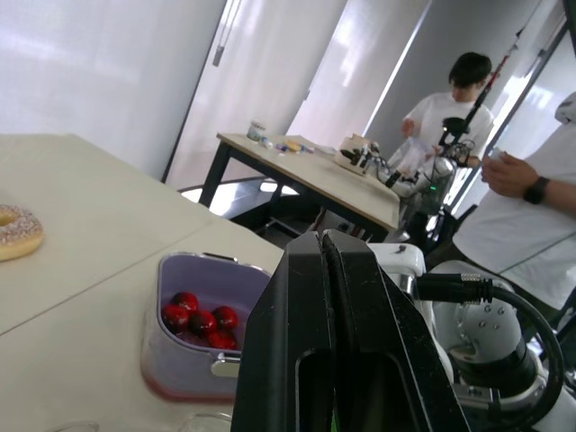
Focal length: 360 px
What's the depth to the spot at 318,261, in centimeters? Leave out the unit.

7.4

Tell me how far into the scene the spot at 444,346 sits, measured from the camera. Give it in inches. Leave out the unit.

11.2

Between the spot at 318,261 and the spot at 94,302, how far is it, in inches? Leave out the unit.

15.0

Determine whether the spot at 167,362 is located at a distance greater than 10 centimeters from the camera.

Yes

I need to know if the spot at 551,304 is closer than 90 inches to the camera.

Yes

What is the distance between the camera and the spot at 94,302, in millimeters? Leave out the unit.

378

